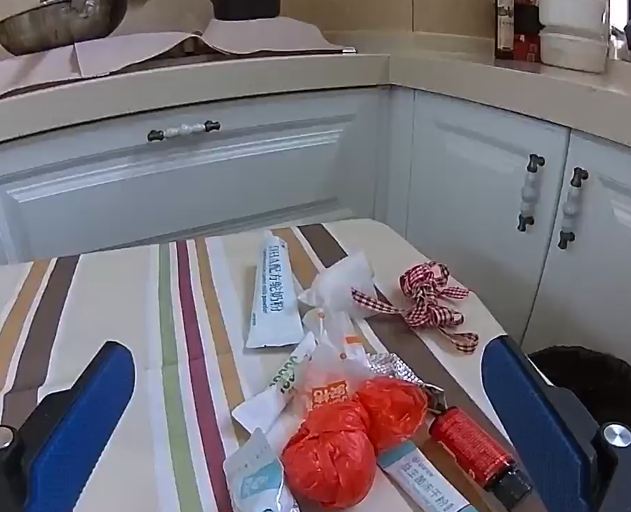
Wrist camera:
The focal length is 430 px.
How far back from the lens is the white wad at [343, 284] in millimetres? 340
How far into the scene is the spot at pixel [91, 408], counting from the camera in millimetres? 84
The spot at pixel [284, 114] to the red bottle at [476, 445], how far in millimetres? 645
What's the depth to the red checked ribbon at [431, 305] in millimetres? 334
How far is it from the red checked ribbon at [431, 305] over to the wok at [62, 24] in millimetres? 796
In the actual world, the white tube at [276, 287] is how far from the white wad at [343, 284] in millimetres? 57
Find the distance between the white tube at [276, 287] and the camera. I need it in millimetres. 358
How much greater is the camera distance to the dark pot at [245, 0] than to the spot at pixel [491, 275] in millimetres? 122
